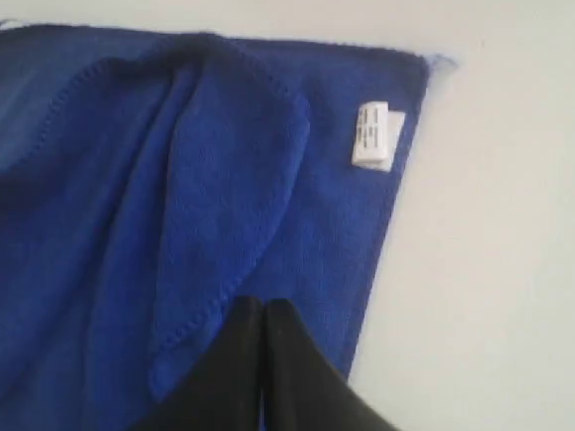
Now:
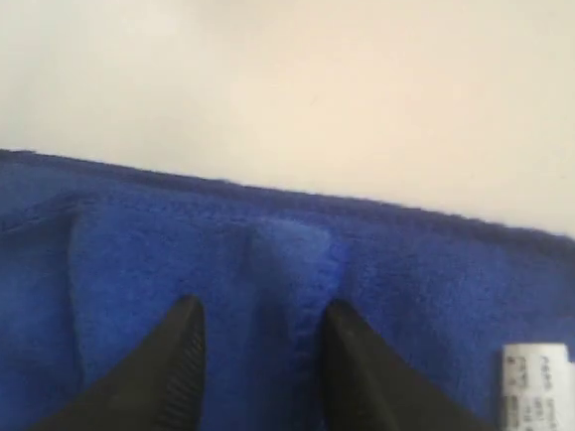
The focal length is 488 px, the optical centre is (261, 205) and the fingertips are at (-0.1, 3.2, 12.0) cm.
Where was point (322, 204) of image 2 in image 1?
[276, 46]
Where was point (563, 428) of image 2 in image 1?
[380, 139]
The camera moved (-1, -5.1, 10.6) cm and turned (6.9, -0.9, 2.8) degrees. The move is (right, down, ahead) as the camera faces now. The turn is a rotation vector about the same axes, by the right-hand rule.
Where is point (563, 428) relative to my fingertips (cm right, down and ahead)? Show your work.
Same point in image 1: (380, 139)
Lens distortion: small
Without the rotation = (380, 139) rotated by (-6.9, 0.9, -2.8) degrees = (385, 192)
Parallax in y = 192 - 428 = -236 px
Pixels from centre = 192 - 205 = -13 px
Depth = (focal length * move down - pixels from centre * move ahead) / parallax = (488 * (-5.1) - (-13) * 10.6) / (-236) = (-2488.8 - (-137.8)) / (-236) = -2351 / (-236) = 10.0 cm
Right of the camera = (x - centre x) * depth / focal length = (563 - 261) * 10.0 / 488 = 6.2 cm
Down from the camera = (y - centre y) * depth / focal length = (428 - 205) * 10.0 / 488 = 4.6 cm
From the fingertips = (right, down, depth) - fingertips = (6.2, 4.6, 10.0) - (-0.1, 3.2, 12.0) = (6.3, 1.4, -2.0) cm
Between the fingers? no
